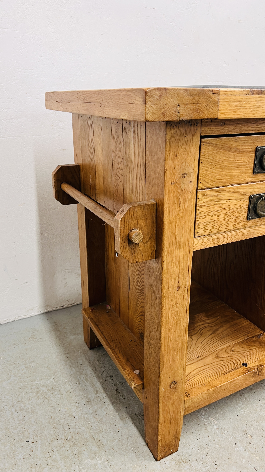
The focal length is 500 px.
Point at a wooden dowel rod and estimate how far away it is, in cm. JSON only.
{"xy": [89, 204], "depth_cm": 130.2}
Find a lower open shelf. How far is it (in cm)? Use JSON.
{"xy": [119, 344], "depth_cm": 145.5}
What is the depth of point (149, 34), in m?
1.895
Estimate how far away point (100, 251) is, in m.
1.633
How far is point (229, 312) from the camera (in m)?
1.738
